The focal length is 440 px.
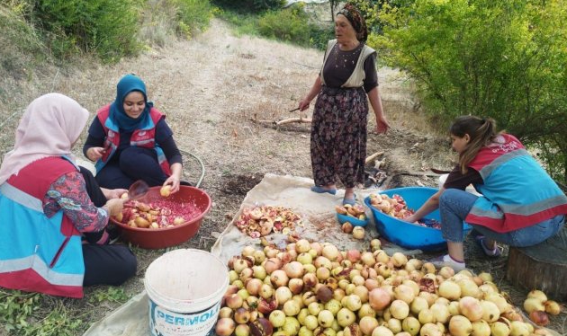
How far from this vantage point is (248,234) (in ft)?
11.2

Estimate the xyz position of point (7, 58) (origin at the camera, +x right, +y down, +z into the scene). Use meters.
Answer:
(-3.68, -1.46, 5.79)

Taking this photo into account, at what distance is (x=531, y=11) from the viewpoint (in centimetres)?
516

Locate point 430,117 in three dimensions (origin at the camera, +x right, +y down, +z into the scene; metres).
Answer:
(2.33, -0.81, 6.91)

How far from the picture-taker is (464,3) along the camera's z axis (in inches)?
203

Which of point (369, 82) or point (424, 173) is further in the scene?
point (424, 173)

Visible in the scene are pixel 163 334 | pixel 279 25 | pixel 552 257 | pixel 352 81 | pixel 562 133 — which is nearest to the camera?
pixel 163 334

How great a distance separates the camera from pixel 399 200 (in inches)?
143

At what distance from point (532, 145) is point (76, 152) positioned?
4960 mm

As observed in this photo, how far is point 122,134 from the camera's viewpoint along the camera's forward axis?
3.45 metres

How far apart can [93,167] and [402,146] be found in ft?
12.9

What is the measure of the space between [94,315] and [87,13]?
6214 millimetres

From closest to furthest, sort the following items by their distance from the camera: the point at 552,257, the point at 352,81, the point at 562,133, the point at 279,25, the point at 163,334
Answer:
1. the point at 163,334
2. the point at 552,257
3. the point at 352,81
4. the point at 562,133
5. the point at 279,25

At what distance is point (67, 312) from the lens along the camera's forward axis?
253 centimetres

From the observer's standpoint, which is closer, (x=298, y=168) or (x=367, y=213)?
(x=367, y=213)

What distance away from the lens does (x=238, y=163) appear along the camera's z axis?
4997mm

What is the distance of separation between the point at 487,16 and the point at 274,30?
51.8 feet

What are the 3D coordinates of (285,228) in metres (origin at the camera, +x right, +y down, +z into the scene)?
(0.02, 0.49, 3.50)

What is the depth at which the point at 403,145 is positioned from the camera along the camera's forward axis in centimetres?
604

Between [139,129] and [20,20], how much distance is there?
4.27m

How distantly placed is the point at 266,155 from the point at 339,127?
1.72 metres

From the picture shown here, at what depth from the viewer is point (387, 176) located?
16.6ft
